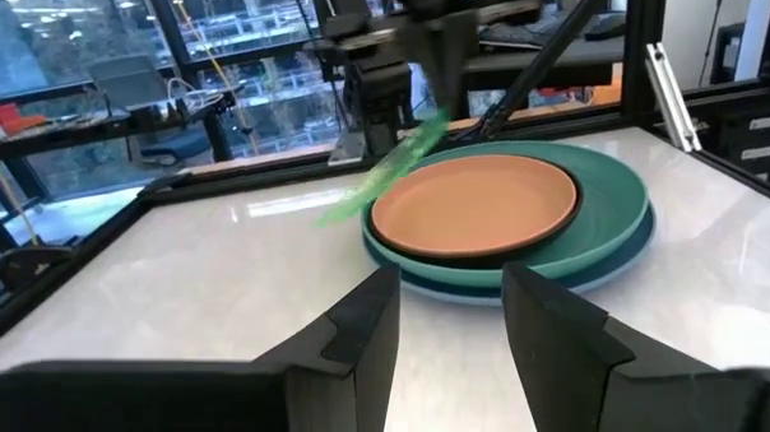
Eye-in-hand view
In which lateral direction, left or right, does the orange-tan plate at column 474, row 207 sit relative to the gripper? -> right
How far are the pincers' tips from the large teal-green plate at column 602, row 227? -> 26.5 centimetres
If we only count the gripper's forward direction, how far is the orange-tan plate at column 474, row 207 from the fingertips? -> 26.8 centimetres
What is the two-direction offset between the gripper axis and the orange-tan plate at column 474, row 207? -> right by 4.8 centimetres and down by 7.7 centimetres
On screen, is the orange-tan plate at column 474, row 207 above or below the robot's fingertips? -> above
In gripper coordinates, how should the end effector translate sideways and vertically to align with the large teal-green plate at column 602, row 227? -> right by 14.3 centimetres and down by 7.4 centimetres
